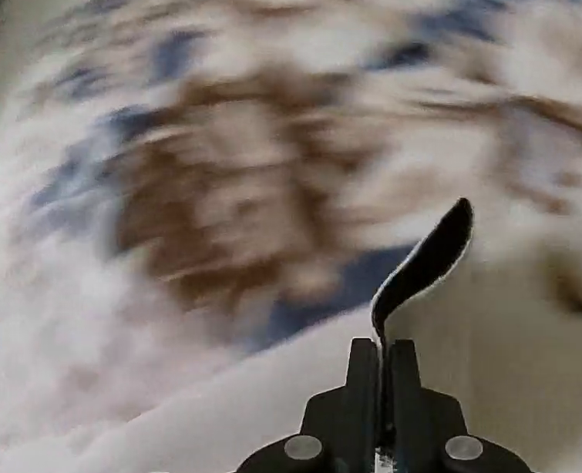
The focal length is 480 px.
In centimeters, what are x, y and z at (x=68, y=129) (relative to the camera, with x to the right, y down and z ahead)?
(-15.1, -6.9, 28.8)

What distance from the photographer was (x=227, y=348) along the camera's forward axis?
20.0 centimetres

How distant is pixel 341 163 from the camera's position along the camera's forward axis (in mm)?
201

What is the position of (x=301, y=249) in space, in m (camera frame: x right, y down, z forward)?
(0.004, 0.005, 0.198)

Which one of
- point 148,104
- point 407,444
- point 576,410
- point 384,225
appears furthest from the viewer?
point 148,104

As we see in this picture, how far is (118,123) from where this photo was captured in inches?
10.49

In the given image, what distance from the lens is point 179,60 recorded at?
0.857 ft

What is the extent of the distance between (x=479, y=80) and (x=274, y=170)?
100 mm

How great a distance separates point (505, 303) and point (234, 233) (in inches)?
4.68

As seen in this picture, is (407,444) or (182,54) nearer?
(407,444)

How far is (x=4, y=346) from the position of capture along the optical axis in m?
0.267

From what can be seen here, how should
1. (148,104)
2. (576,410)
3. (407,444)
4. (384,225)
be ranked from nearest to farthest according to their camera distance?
(407,444) → (576,410) → (384,225) → (148,104)

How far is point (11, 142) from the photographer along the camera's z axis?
31.9 cm

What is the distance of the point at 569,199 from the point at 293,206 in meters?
0.114

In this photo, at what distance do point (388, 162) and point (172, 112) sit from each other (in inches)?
4.99

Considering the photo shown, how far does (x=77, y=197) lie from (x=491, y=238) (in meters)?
0.227

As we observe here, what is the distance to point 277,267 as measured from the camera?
201mm

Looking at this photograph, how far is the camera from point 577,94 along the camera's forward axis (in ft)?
0.548

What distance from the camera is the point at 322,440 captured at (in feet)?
0.259

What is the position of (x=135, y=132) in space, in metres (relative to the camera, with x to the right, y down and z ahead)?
(-0.090, -0.058, 0.258)

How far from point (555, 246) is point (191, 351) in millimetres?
158

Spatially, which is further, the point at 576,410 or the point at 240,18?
the point at 240,18
